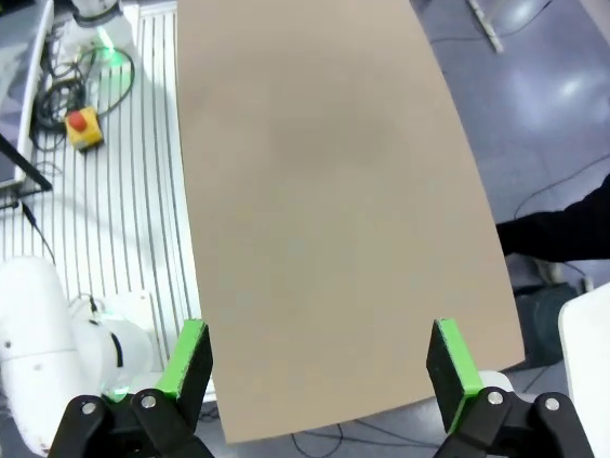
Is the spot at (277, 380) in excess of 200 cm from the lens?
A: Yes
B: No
B
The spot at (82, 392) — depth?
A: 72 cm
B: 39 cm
B
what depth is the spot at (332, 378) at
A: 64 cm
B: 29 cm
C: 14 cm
A
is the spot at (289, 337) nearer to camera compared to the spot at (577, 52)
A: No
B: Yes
B
